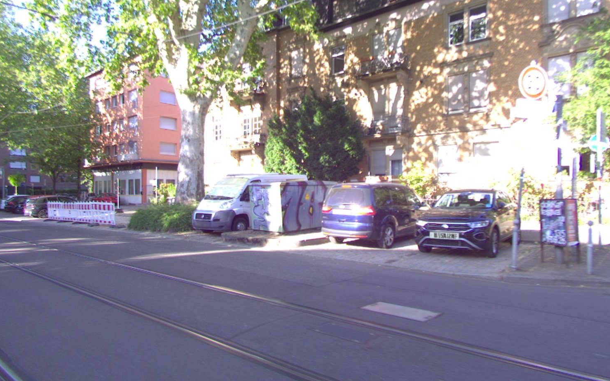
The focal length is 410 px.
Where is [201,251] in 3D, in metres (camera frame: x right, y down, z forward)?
(-2.84, 1.61, 11.25)

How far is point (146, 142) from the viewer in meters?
43.8

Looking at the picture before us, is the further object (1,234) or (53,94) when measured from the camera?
(53,94)

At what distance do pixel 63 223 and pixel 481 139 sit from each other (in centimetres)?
2288

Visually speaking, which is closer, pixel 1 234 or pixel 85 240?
pixel 85 240

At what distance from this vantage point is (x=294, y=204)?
12.7 metres

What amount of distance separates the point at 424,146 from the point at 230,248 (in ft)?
47.9

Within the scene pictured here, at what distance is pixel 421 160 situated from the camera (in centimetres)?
2316

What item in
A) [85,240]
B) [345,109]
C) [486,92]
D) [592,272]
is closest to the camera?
[592,272]

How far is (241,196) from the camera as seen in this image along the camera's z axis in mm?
14595

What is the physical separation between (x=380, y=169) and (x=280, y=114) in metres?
9.28

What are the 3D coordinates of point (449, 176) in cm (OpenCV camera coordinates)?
(785, -75, 2255)

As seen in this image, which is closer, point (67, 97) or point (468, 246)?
point (468, 246)

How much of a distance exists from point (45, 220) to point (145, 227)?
15293 mm

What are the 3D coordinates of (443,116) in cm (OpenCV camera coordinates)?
(743, -386, 2229)

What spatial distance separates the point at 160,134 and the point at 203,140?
29371 millimetres

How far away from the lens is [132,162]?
4482cm

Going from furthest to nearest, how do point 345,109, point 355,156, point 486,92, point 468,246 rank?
point 345,109 > point 355,156 > point 486,92 > point 468,246

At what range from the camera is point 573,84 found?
18.5m

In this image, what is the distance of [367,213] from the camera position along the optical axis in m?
10.5

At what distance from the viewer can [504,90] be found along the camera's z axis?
66.7ft

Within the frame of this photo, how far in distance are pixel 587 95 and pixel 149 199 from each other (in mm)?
40425

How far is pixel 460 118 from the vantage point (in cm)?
2173
